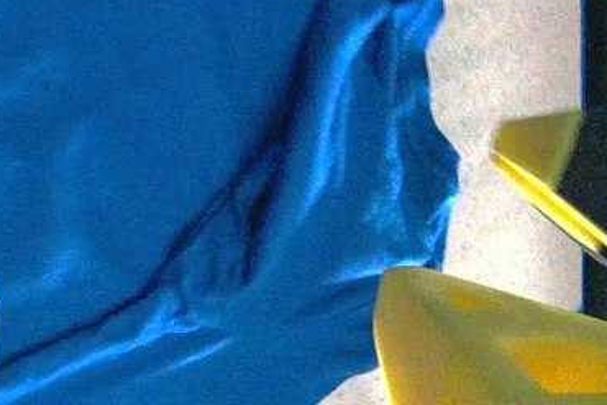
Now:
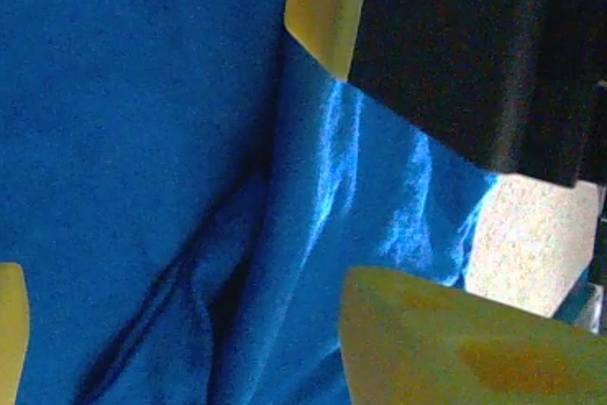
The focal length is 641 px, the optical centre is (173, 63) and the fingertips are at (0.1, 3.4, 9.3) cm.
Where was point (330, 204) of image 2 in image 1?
[326, 172]
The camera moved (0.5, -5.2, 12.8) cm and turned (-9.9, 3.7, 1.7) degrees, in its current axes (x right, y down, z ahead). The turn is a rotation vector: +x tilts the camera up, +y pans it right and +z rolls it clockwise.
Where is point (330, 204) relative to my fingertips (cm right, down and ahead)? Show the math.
Match in image 1: (326, 172)
Lens distortion: small
With the camera's turn undone = (326, 172) rotated by (9.9, -3.7, -1.7) degrees = (282, 56)
Disparity in y = 56 - 204 = -148 px
Pixels from centre = 56 - 63 = -7 px
Depth = (focal length · move down - pixels from centre · move ahead) / disparity = (641 · (-5.2) - (-7) · 12.8) / (-148) = (-3333.2 - (-89.6)) / (-148) = -3243.6 / (-148) = 21.9 cm
Right of the camera = (x - centre x) · depth / focal length = (330 - 173) · 21.9 / 641 = 5.4 cm
Down from the camera = (y - centre y) · depth / focal length = (204 - 63) · 21.9 / 641 = 4.8 cm
Offset = (right, down, depth) - fingertips = (5.4, 4.8, 21.9) - (0.1, 3.4, 9.3) = (5.3, 1.4, 12.6) cm
Between the fingers? no
